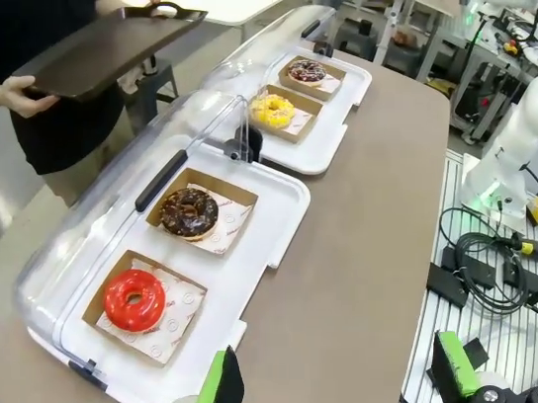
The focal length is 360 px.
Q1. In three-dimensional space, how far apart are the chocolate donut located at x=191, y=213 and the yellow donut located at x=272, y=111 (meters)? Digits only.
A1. 0.30

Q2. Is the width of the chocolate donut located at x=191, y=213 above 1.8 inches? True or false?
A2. True

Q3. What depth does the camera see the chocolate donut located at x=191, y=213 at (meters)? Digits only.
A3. 0.55

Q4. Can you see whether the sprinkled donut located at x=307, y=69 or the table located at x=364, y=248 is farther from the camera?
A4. sprinkled donut

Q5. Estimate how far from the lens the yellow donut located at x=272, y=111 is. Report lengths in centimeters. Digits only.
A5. 71

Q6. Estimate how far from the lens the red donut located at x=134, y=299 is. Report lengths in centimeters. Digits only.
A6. 46

